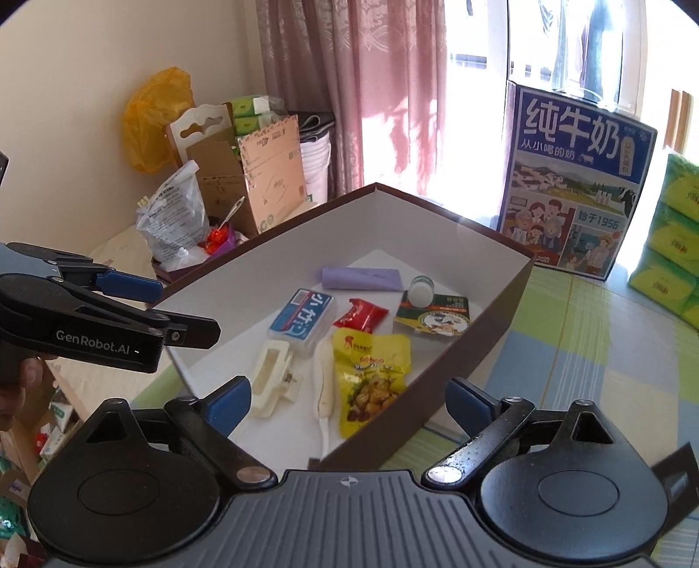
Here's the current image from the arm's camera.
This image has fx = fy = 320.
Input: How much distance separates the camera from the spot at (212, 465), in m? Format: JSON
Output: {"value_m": 0.060}
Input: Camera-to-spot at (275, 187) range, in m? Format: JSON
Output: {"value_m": 1.172}
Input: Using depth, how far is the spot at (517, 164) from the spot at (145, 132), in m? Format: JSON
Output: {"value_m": 1.355}
